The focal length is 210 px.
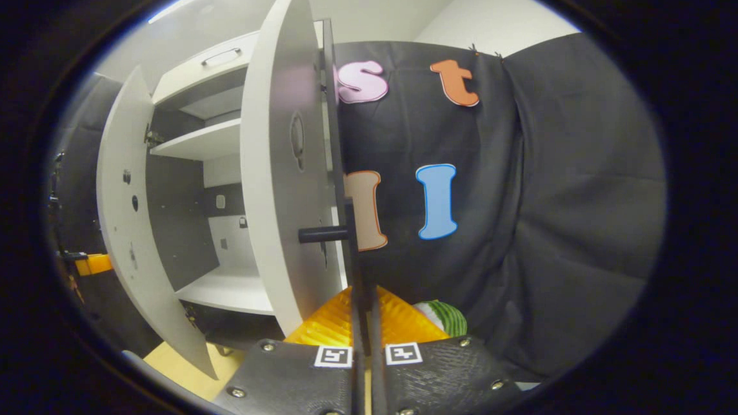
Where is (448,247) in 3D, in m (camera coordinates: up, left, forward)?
(-0.180, -0.314, 0.758)

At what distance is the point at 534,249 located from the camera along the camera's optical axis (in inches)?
26.92

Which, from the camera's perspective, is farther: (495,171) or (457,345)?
(495,171)

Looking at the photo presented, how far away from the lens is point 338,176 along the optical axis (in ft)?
1.02

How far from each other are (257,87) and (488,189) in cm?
85.5

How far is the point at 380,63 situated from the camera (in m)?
0.64

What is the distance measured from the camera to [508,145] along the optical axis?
0.71 m

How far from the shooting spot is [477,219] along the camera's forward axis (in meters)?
0.75

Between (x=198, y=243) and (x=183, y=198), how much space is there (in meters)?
0.17

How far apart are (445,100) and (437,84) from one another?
8.6 centimetres

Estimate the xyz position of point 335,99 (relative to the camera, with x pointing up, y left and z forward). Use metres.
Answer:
(0.207, 0.055, 0.302)

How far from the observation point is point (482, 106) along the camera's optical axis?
69.5cm

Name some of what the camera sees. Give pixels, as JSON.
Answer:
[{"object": "black cloth wall", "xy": [558, 212]}]

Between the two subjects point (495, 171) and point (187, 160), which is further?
point (495, 171)

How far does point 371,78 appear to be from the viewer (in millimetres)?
640

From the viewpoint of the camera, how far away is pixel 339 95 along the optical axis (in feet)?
2.09

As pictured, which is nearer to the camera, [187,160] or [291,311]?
[291,311]

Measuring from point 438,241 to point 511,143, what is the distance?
1.928 feet
